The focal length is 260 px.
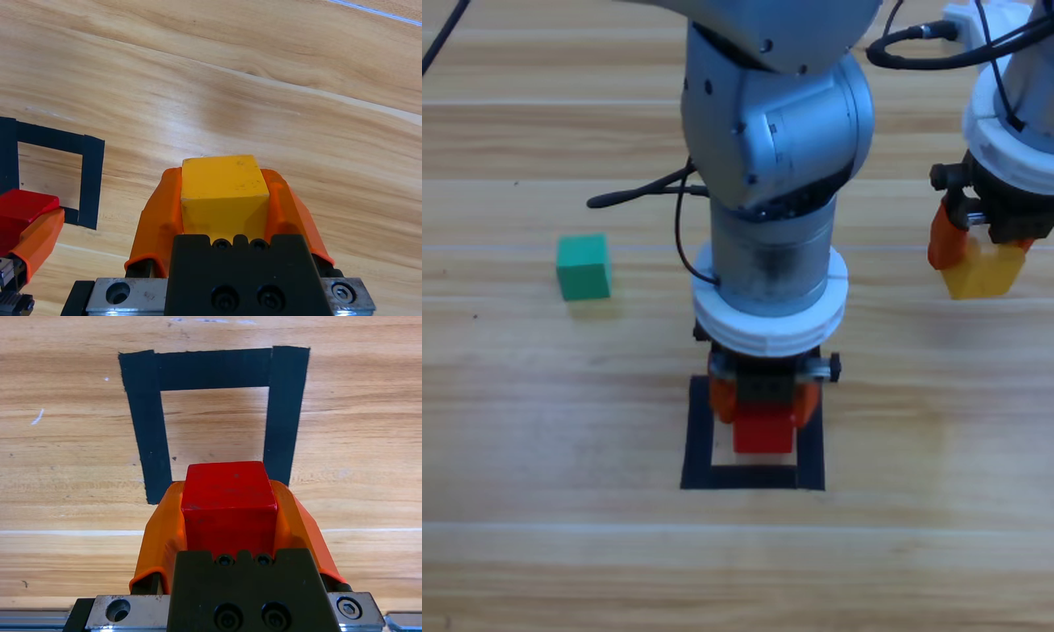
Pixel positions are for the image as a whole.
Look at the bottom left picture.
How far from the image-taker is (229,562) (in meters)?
0.075

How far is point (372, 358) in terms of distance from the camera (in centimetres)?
13.7

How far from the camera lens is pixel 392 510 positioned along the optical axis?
0.631ft

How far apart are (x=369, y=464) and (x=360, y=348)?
0.075 metres

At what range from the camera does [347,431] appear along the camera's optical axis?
160 mm

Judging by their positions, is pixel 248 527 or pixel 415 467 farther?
pixel 415 467

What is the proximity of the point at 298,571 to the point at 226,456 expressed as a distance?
0.112 metres

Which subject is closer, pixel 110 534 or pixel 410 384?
pixel 410 384

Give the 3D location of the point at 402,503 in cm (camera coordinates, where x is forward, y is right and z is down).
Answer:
(18.9, 14.1, 2.1)

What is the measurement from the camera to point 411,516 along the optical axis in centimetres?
19.4

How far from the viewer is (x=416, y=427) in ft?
0.516

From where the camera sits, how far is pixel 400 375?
0.142 metres

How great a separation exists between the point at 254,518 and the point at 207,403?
0.077 m

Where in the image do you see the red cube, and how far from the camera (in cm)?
(228,497), 11.4 cm

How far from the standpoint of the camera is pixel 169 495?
121 millimetres

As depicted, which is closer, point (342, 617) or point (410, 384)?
point (342, 617)

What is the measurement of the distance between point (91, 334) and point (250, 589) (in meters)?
0.144

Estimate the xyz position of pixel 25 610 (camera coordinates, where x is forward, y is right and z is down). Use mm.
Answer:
(275, -198, 144)
